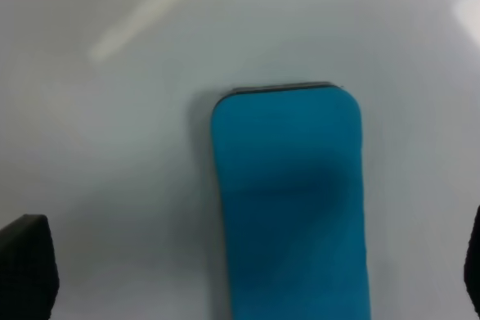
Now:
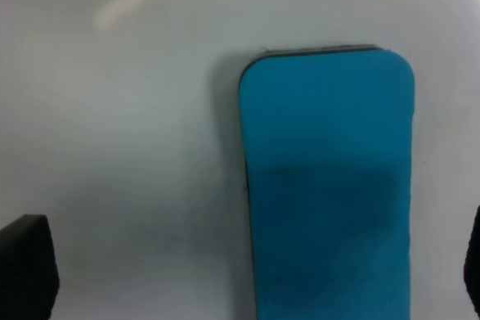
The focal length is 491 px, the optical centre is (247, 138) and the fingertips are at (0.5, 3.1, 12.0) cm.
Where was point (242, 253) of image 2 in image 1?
[217, 263]
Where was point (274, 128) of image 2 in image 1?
[242, 155]
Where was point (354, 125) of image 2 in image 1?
[311, 152]
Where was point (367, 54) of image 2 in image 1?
[321, 90]
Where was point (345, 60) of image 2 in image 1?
[302, 96]
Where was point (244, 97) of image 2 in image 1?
[216, 128]
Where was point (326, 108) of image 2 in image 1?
[287, 137]
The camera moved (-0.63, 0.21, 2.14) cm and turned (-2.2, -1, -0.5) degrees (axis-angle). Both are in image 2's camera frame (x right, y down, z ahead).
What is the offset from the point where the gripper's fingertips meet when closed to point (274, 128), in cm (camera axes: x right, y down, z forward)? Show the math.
Match in image 1: (242, 155)
Lens distortion: small
Without the rotation = (242, 155) rotated by (2.2, 1, 0.5) degrees = (251, 136)
Parallax in x = 251 - 274 = -23 px
Pixels from centre = 251 - 247 = 4 px
Depth = (focal length × move right - pixels from centre × move ahead) / parallax = (491 × (-0.63) - 4 × 2.14) / (-23) = (-309.33 - 8.56) / (-23) = -317.89 / (-23) = 13.8 cm
Right of the camera = (x - centre x) × depth / focal length = (274 - 247) × 13.8 / 491 = 0.8 cm
Down from the camera = (y - centre y) × depth / focal length = (128 - 138) × 13.8 / 491 = -0.3 cm
Offset = (right, down, depth) - fingertips = (0.8, -0.3, 13.8) - (0.5, 3.1, 12.0) = (0.3, -3.4, 1.8) cm
If I closed now, would that point be between the fingertips? no
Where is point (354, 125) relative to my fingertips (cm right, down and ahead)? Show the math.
Match in image 1: (311, 152)
Lens distortion: small
Without the rotation = (311, 152) rotated by (2.2, 1, 0.5) degrees = (320, 134)
Parallax in x = 320 - 354 = -34 px
Pixels from centre = 320 - 247 = 73 px
Depth = (focal length × move right - pixels from centre × move ahead) / parallax = (491 × (-0.63) - 73 × 2.14) / (-34) = (-309.33 - 156.22) / (-34) = -465.55 / (-34) = 13.7 cm
Right of the camera = (x - centre x) × depth / focal length = (354 - 247) × 13.7 / 491 = 3.0 cm
Down from the camera = (y - centre y) × depth / focal length = (125 - 138) × 13.7 / 491 = -0.4 cm
Offset = (right, down, depth) - fingertips = (3.0, -0.4, 13.7) - (0.5, 3.1, 12.0) = (2.5, -3.5, 1.7) cm
If I closed now, would that point be between the fingertips? no
